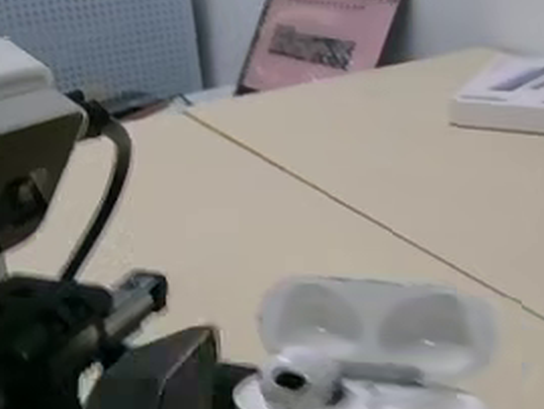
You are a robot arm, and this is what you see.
1. Point x=360, y=13 is how far from the camera?
I'd estimate 118.6 cm.
2. Where along the depth axis is point x=344, y=365, counting from the camera?
It's roughly 14.1 cm from the lens.
3. What's the z-distance of point x=259, y=43 from the camera?
It's about 137.4 cm away.
4. Range to point x=395, y=343?
Somewhere near 13.6 cm.
5. What distance is point x=464, y=337 from the camera at?
Maybe 13.0 cm.
